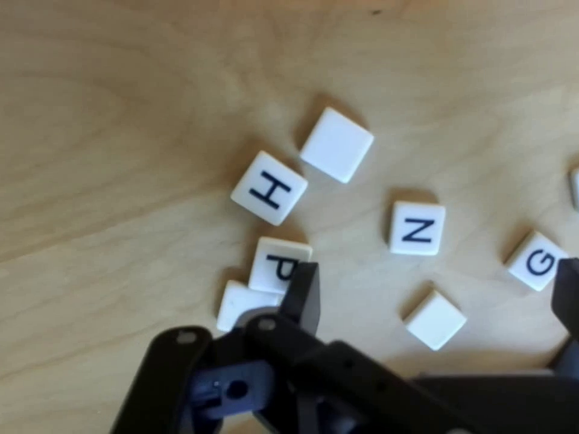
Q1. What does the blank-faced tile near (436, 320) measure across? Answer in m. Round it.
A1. I'd say 0.02 m.

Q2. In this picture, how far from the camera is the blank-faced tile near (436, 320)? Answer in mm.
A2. I'd estimate 173 mm.

